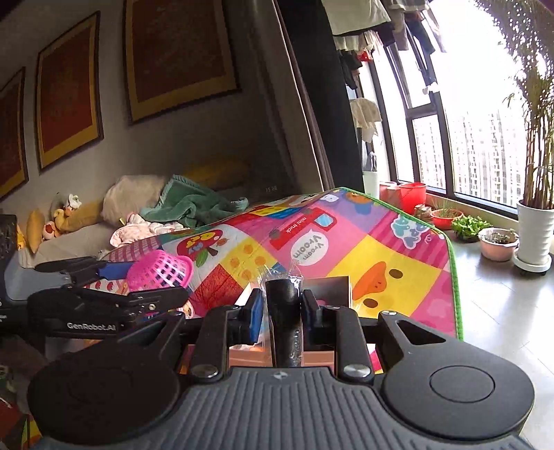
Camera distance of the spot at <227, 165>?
1164 mm

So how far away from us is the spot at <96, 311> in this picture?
126 mm

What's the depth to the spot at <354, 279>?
513 mm

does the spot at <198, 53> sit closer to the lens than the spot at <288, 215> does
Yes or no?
no

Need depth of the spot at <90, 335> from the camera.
118 mm

